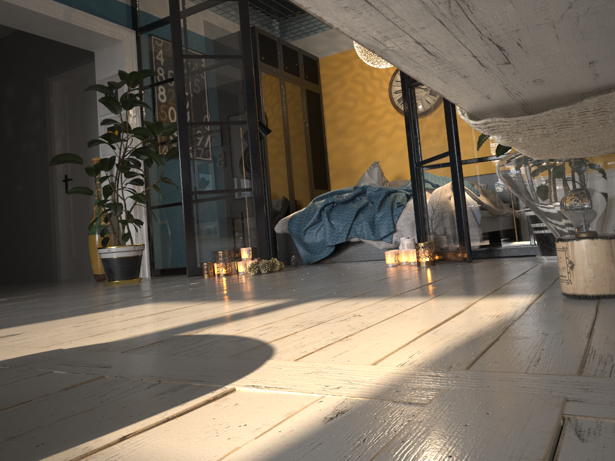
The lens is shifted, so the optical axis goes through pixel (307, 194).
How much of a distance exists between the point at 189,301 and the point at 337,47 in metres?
5.38

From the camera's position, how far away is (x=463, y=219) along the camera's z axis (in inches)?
120

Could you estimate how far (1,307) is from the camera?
285 cm

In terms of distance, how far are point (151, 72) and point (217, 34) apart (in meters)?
0.62

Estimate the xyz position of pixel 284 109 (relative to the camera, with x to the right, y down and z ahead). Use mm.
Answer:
(-264, -995, 6240)

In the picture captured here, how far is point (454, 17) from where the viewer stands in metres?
0.34

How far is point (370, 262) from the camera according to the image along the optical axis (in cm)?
413

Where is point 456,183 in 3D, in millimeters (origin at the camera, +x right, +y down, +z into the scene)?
(867, -59, 3087)

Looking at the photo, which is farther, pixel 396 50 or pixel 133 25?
pixel 133 25

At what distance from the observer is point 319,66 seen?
716 cm

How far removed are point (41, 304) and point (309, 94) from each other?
4.62 metres

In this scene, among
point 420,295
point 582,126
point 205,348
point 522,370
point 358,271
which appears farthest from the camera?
point 358,271

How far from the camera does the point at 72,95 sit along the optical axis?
5.98 m

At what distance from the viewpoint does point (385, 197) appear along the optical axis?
4.37 metres

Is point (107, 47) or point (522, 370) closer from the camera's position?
point (522, 370)

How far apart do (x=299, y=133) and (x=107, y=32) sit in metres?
2.48

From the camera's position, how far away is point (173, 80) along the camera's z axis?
4.86m

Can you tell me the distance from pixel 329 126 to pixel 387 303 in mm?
5523

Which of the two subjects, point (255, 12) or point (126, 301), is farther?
point (255, 12)

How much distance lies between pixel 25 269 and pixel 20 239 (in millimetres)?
368

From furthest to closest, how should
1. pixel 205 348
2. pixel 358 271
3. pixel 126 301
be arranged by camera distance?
pixel 358 271
pixel 126 301
pixel 205 348

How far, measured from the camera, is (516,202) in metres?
3.32

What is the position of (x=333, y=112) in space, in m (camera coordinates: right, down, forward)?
(0.35, -1.08, 7.03)
